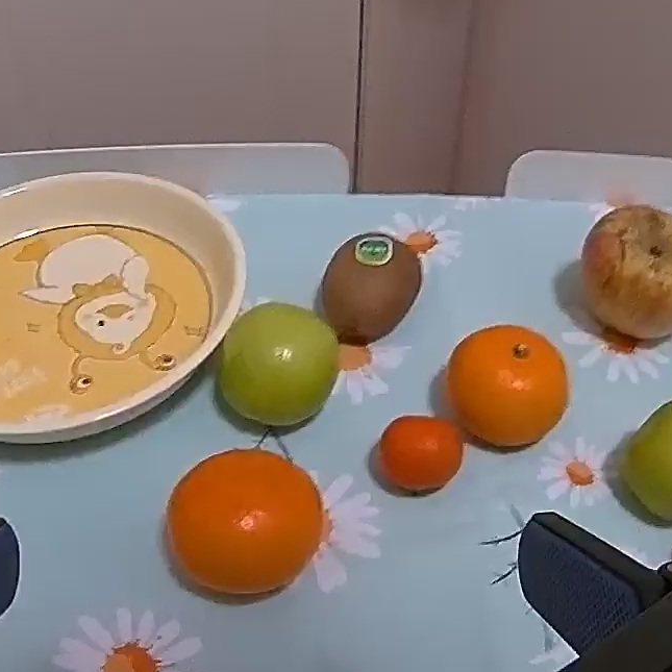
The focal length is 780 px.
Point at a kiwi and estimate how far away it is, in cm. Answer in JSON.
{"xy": [373, 276], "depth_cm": 38.6}
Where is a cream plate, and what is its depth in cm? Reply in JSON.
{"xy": [60, 304], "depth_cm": 41.6}
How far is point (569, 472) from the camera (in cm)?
33.7
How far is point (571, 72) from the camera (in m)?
0.802
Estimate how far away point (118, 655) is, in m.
0.282
